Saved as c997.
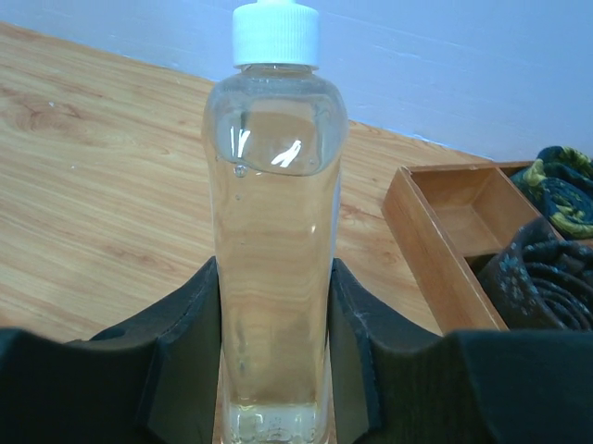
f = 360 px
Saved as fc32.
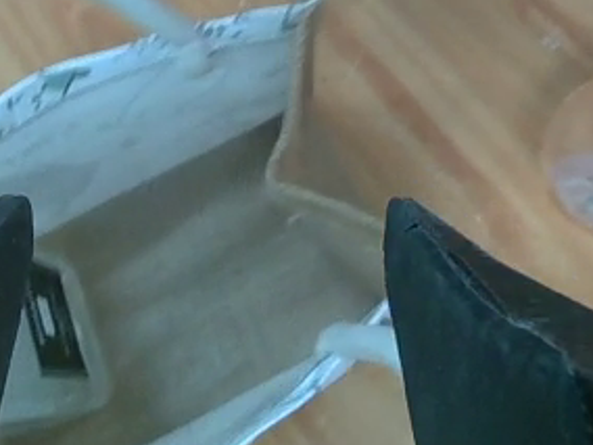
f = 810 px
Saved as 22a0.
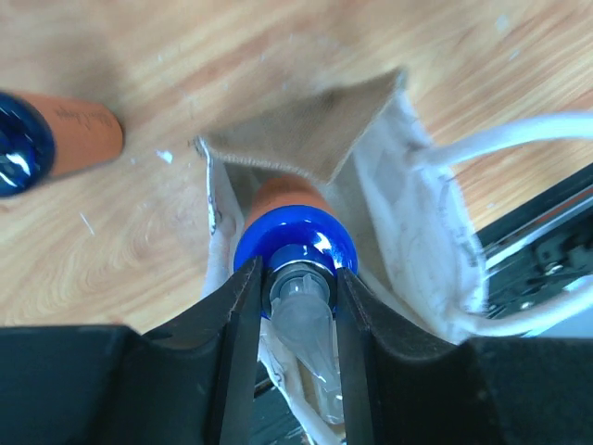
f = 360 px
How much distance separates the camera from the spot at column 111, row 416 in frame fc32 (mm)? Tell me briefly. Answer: Somewhere near 404 millimetres.
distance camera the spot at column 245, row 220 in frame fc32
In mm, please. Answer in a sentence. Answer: The spot at column 245, row 220 in frame fc32 sits about 421 millimetres away.
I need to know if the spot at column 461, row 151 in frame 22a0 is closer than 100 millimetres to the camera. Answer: No
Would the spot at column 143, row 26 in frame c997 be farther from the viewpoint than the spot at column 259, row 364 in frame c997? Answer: Yes
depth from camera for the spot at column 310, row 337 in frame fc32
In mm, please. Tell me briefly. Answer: Roughly 411 millimetres.
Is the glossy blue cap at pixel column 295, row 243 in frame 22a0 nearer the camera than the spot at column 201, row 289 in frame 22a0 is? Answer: Yes
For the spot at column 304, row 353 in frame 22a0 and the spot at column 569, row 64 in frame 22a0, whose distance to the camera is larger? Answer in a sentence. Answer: The farther one is the spot at column 569, row 64 in frame 22a0.
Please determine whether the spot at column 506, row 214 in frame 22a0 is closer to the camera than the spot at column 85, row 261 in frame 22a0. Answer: No
